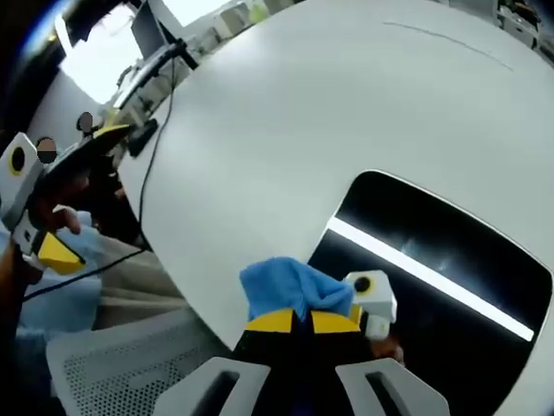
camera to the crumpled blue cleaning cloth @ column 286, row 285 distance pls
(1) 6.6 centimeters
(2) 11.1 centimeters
(2) 11.1 centimeters

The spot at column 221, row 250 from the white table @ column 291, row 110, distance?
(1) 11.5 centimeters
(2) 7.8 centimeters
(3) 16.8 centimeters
(3) 16.8 centimeters

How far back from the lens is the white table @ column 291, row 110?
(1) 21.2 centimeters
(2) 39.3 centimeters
(1) 21.2 centimeters

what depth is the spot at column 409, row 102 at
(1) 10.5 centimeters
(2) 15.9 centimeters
(2) 15.9 centimeters

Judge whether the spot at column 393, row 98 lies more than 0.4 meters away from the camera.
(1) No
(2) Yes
(1) No

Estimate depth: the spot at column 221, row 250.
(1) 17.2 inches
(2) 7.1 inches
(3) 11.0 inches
(2) 7.1 inches

